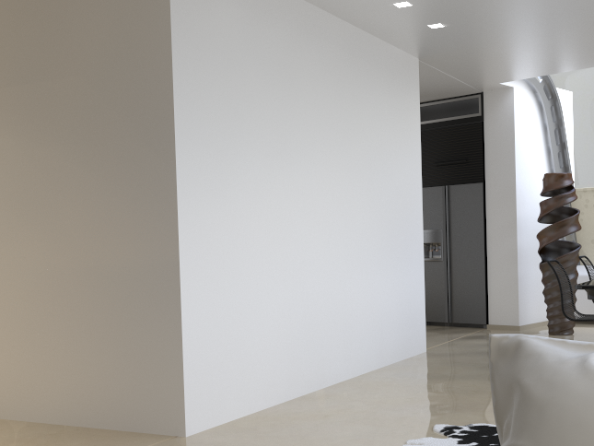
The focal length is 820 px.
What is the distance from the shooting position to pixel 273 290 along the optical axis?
5607 millimetres

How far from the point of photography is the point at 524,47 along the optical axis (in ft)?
25.3

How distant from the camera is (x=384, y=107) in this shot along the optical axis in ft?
24.1

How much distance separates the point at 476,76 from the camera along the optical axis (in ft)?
29.5

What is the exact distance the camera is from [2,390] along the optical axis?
549 centimetres

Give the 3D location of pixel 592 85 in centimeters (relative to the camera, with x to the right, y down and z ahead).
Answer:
(359, -167, 981)

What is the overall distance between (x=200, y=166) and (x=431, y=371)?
2.93 metres

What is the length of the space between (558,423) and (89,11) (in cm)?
457

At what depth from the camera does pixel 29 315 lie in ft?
17.6

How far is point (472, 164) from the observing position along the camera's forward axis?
10053 mm

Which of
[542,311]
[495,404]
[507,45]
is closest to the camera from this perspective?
[495,404]

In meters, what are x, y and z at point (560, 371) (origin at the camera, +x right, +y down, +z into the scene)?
(0.40, 0.23, 1.21)

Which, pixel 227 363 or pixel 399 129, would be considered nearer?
pixel 227 363

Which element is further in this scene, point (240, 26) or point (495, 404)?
point (240, 26)

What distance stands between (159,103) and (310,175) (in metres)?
1.61

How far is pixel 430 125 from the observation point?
34.4 feet

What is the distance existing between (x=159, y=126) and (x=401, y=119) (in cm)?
338

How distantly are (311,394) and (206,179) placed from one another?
1875mm

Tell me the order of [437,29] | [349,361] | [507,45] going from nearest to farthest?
[349,361] → [437,29] → [507,45]

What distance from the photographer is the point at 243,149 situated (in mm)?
5374

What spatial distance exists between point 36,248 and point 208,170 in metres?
1.26

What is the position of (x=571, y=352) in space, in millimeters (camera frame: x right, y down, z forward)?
(445, 209, 1289)

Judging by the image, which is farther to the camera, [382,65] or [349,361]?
[382,65]
